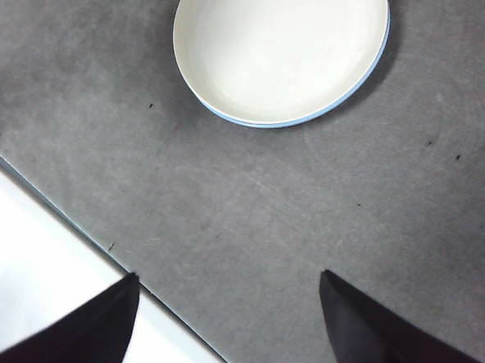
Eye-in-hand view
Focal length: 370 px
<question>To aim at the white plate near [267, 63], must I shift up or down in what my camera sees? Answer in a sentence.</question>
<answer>To be aimed dead at the white plate, I should move in my camera view up.</answer>
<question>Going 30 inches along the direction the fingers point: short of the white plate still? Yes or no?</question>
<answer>no</answer>
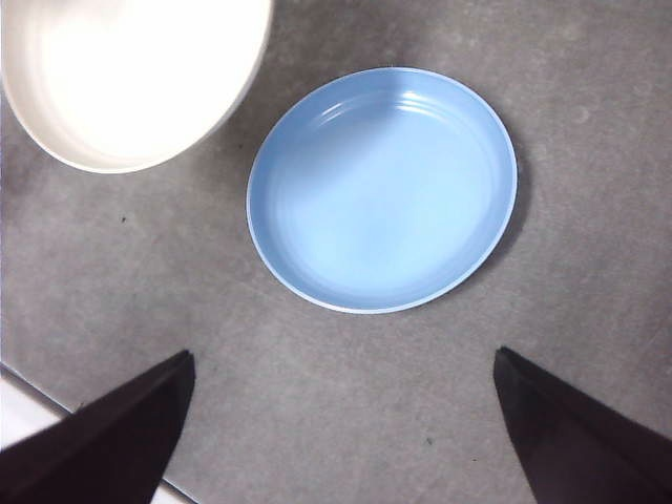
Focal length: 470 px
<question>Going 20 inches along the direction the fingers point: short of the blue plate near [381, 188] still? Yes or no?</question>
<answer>no</answer>
